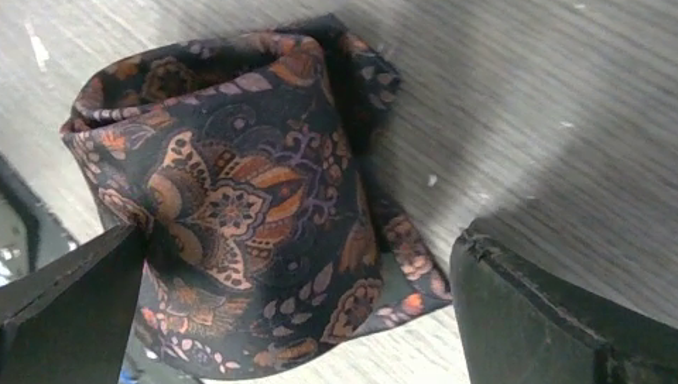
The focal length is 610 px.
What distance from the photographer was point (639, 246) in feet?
0.412

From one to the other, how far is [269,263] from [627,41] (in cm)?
8.4

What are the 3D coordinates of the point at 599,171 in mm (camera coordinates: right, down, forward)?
(52, -4, 125)

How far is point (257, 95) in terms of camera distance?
127 mm

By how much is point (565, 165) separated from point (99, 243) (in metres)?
0.099

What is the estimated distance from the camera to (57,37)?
0.245 meters

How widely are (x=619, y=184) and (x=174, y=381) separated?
0.798ft

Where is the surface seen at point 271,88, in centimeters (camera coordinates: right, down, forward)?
(-1.4, -2.2, 12.9)

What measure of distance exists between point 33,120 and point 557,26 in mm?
260

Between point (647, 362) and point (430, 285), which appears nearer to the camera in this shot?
point (647, 362)

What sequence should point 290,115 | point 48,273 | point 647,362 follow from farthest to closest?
point 290,115 > point 48,273 > point 647,362

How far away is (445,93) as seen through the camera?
140 mm

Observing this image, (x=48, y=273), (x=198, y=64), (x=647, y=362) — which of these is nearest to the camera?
(x=647, y=362)

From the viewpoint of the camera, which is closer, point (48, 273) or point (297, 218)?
point (48, 273)

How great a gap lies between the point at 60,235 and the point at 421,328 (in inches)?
9.07

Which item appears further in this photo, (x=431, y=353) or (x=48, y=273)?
(x=431, y=353)

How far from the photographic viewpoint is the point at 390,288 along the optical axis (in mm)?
167

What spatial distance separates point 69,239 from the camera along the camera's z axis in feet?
1.048

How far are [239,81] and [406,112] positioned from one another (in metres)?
0.043

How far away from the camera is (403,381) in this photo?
18.9 centimetres

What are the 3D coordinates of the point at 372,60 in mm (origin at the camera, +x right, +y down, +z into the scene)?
(8, -32, 146)

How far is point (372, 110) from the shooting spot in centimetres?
15.4

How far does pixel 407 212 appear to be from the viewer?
0.161 m
